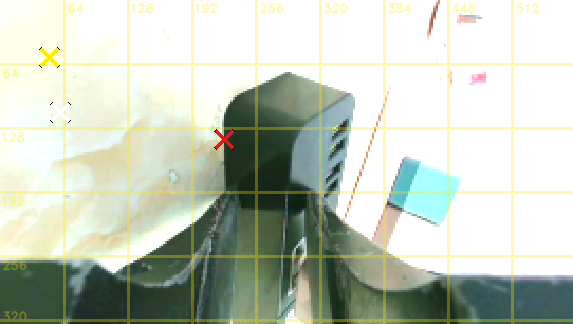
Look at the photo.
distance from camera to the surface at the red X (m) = 0.14
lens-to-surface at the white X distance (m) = 0.08
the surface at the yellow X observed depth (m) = 0.08
